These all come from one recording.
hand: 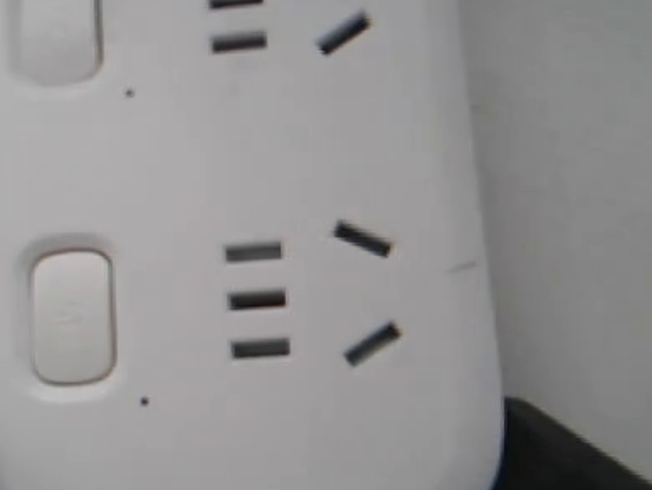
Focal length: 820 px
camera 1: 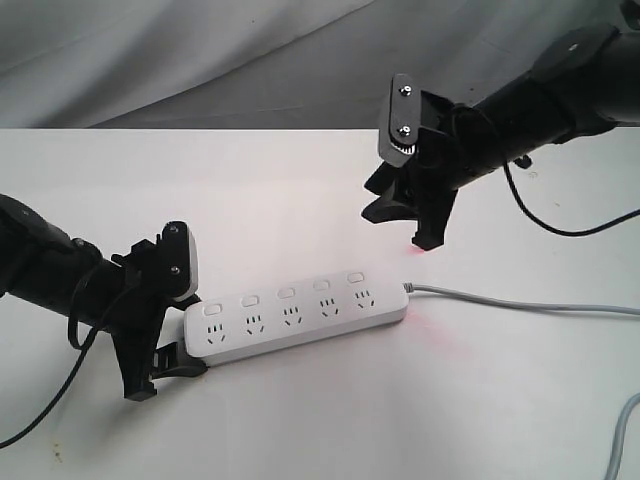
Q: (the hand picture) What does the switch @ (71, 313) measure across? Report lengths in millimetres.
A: 11 mm, roughly.
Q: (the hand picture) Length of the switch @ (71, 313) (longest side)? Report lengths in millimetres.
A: It's 17 mm long.
